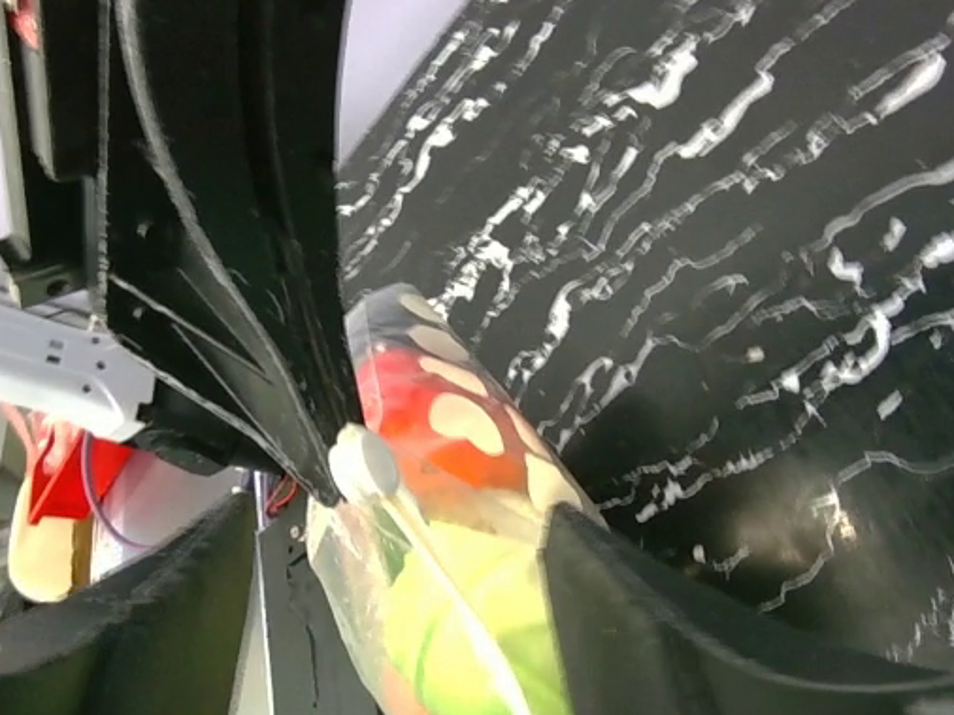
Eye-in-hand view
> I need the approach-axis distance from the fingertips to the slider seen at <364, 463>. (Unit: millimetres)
Approximately 22 mm.
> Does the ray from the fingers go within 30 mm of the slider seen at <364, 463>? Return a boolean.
true
